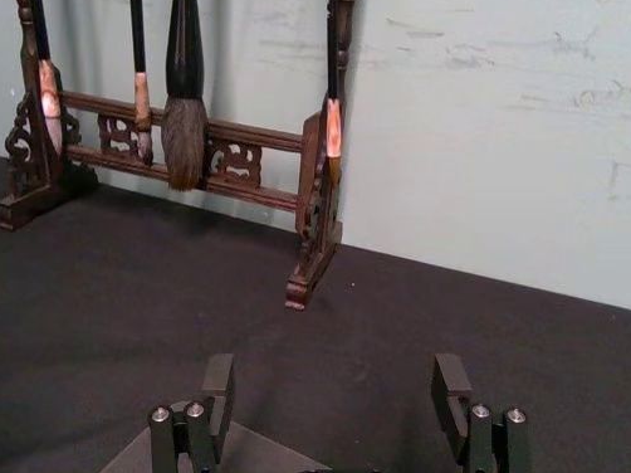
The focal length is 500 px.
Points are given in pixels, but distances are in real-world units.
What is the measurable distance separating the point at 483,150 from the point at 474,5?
97 mm

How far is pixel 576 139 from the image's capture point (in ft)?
1.071

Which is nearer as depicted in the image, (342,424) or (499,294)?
(342,424)

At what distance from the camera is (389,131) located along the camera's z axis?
1.207ft

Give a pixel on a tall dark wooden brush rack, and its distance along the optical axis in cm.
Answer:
[238, 164], 36.4 cm

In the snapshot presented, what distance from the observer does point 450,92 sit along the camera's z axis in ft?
1.118

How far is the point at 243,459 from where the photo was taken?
239mm

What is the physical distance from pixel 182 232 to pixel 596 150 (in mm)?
318

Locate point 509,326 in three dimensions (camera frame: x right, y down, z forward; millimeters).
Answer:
(132, 61, 340)

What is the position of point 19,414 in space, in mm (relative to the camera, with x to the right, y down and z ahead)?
(-150, 90, 251)

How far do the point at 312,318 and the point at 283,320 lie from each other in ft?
0.064

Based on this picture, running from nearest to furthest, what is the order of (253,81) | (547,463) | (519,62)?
(547,463), (519,62), (253,81)

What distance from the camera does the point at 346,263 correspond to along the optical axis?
1.305 feet

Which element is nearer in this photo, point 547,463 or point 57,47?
point 547,463

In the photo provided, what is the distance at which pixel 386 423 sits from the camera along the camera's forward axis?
265 mm

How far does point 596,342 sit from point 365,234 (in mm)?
182

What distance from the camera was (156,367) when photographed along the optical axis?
286 millimetres

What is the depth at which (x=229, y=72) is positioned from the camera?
0.391 m
